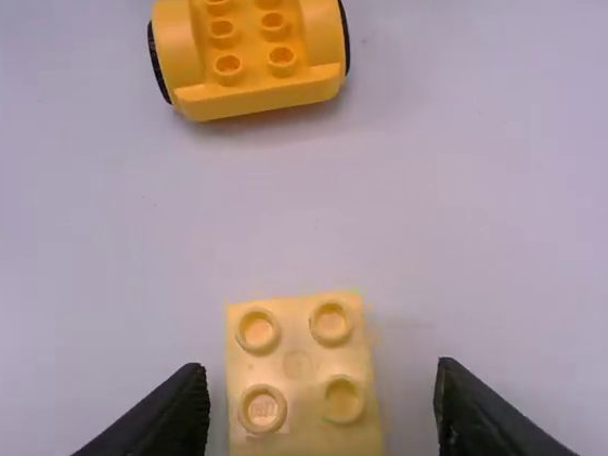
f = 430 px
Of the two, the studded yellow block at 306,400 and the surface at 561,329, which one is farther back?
The surface at 561,329
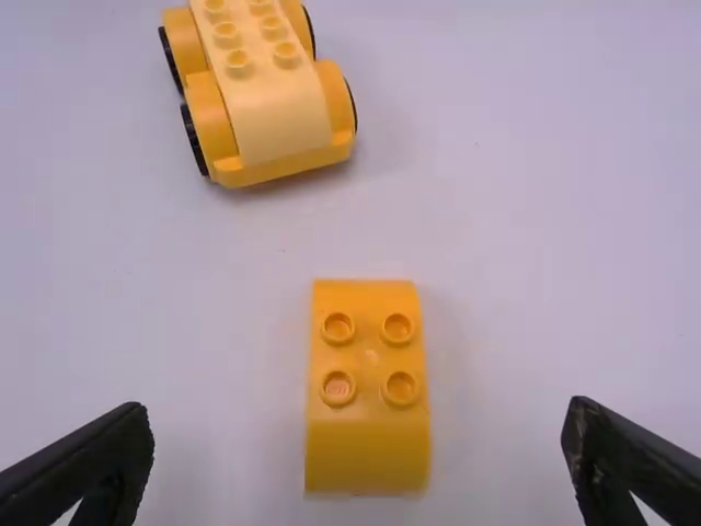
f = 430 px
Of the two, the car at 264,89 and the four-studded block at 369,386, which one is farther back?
The car
